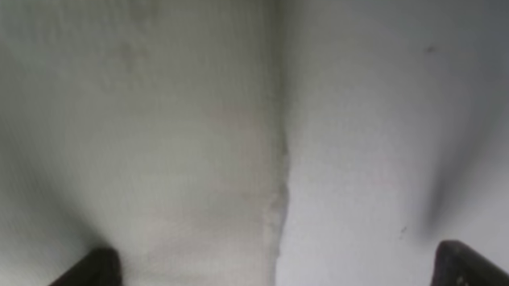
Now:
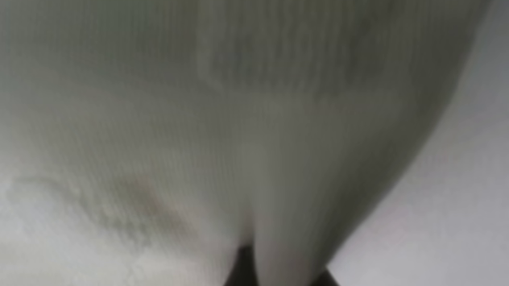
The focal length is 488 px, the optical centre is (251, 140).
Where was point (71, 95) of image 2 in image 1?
out of view
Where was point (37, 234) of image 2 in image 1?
out of view
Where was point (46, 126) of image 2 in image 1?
out of view
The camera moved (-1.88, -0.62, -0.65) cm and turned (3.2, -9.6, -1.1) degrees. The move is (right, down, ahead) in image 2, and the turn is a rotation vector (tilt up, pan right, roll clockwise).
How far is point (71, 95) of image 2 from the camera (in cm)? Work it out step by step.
Match in image 1: out of view, so can't triangulate
Depth ≈ 9.6 cm
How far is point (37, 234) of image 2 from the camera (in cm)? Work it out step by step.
Match in image 1: out of view, so can't triangulate
Depth ≈ 11.6 cm
